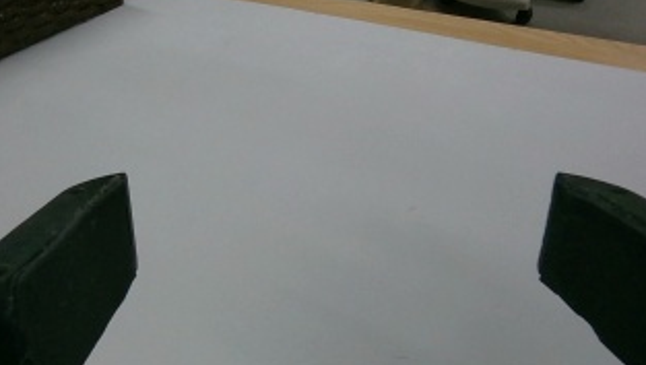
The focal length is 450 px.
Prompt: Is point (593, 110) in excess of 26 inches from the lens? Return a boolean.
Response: False

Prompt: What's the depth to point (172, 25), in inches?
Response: 18.3 inches.

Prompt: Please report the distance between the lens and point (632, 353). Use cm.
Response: 7.8 centimeters.

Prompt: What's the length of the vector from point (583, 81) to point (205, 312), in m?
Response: 0.324 meters.

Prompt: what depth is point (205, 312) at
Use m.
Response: 0.217 meters.

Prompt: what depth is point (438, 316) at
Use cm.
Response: 21.4 centimeters.

